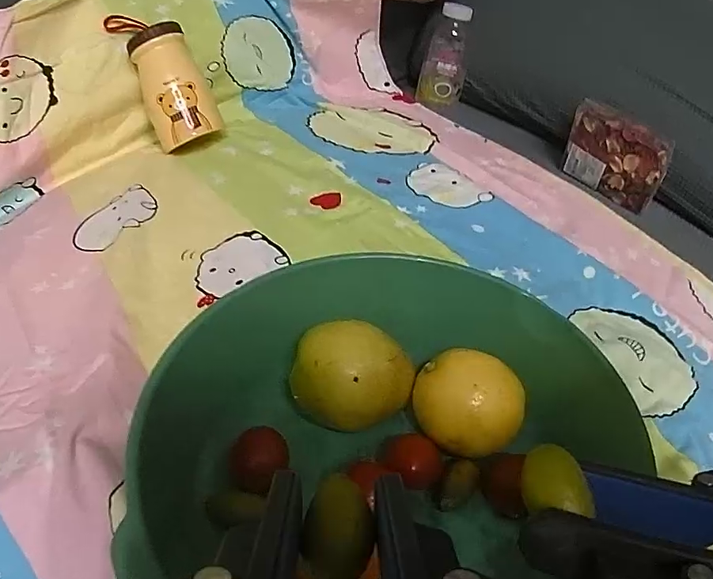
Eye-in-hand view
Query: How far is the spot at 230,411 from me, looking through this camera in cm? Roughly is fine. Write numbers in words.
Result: Twenty-two centimetres
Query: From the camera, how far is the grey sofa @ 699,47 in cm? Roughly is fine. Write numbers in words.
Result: Forty-eight centimetres
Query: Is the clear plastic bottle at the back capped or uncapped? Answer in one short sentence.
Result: The clear bottle is capped.
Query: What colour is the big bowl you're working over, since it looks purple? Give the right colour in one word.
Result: Green
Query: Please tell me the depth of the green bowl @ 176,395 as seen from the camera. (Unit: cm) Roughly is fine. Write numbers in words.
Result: Nineteen centimetres
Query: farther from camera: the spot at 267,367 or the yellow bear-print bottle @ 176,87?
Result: The yellow bear-print bottle @ 176,87
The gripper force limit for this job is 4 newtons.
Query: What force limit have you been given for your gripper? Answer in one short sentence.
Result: My gripper force limit is 4 newtons.
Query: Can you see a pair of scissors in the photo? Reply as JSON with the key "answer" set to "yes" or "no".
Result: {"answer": "no"}
